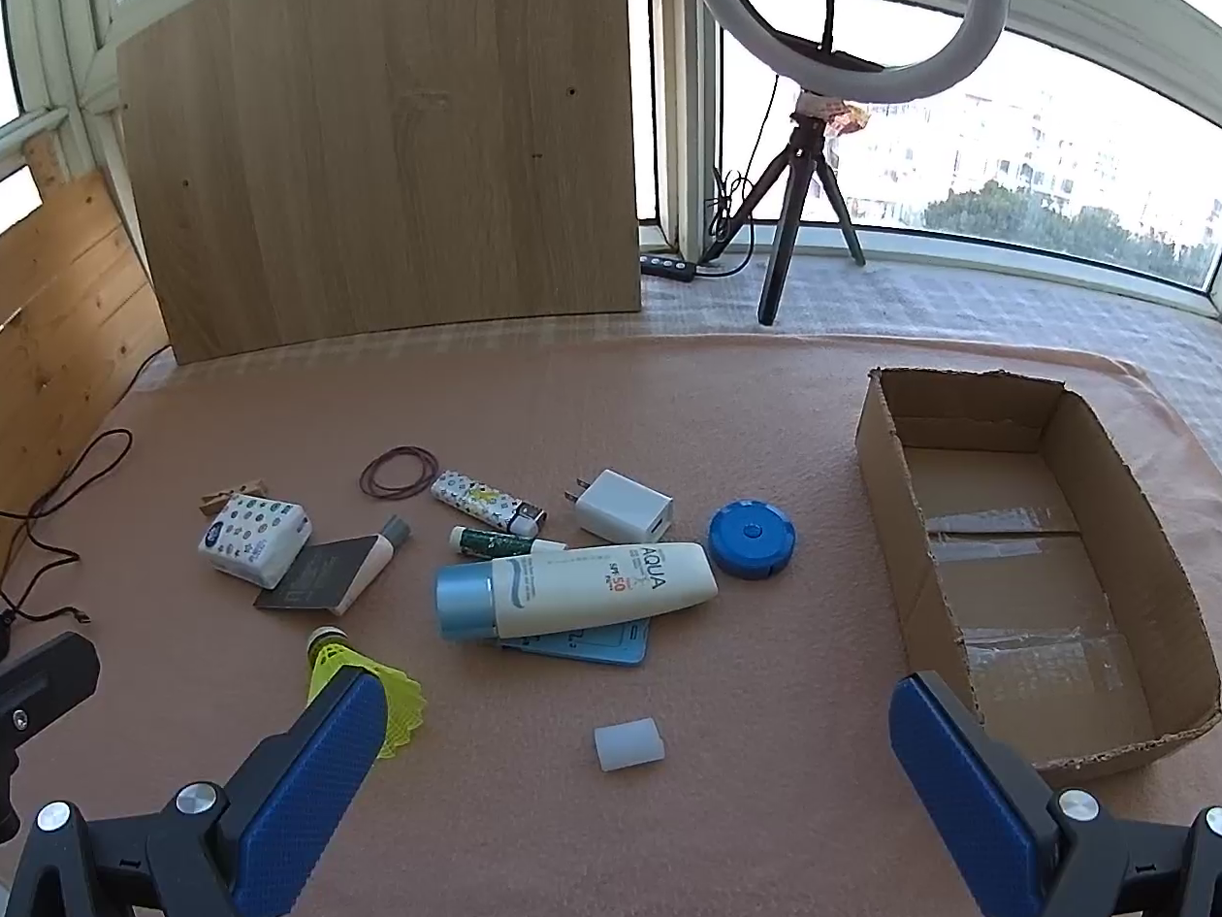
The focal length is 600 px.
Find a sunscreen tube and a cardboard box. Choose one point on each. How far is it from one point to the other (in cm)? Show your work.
Sunscreen tube: at (564, 590), depth ≈ 29.1 cm
Cardboard box: at (1039, 581), depth ≈ 30.7 cm
Offset in the image plane ≈ 28.4 cm
Depth offset = 30.7 - 29.1 = 1.6 cm
Straight-line distance = sqrt(offset in the image plane^2 + depth offset^2) = sqrt(28.4^2 + 1.6^2) = 28.4 cm
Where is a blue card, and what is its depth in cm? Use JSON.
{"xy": [619, 642], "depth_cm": 30.1}
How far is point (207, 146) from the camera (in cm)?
40.2
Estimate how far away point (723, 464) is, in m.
0.391
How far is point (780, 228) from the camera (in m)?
0.482
